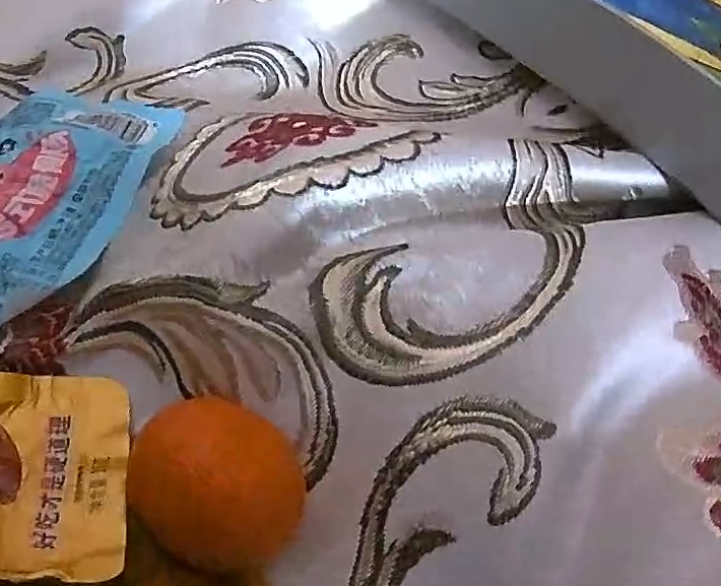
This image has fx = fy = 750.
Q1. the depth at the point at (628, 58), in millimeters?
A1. roughly 202 millimeters

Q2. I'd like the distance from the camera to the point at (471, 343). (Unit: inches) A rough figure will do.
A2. roughly 7 inches

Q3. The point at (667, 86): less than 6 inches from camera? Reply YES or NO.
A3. NO

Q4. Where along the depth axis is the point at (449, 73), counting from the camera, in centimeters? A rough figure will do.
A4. roughly 27 centimeters

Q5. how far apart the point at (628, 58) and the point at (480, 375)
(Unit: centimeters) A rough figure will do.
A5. roughly 11 centimeters

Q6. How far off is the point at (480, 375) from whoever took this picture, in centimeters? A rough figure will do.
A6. roughly 16 centimeters

